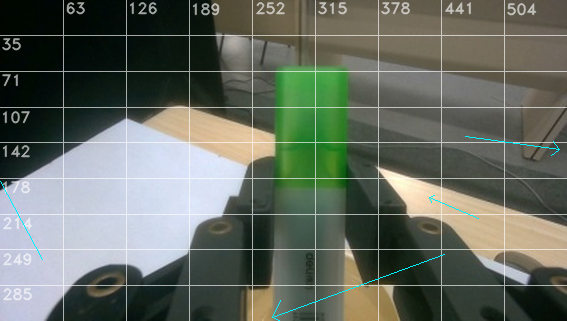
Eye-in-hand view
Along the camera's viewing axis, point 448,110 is one thousand seven hundred twenty-two millimetres out.
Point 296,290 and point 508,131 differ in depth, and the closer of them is point 296,290.
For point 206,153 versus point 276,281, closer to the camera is point 276,281.
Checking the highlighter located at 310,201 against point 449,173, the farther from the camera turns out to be point 449,173.
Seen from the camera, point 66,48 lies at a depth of eight hundred thirty-three millimetres.
